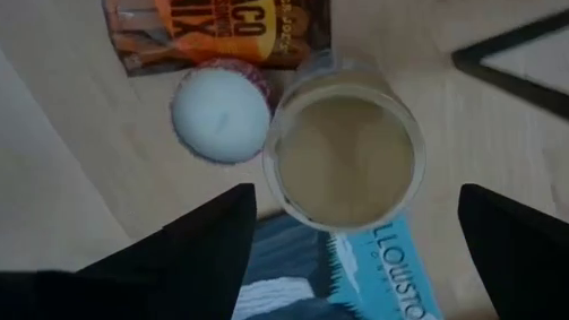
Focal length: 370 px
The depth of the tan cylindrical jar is 0.133 metres.
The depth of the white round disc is 0.207 metres.
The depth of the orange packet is 0.207 metres.
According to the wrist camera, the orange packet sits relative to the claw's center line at 0.055 metres up.
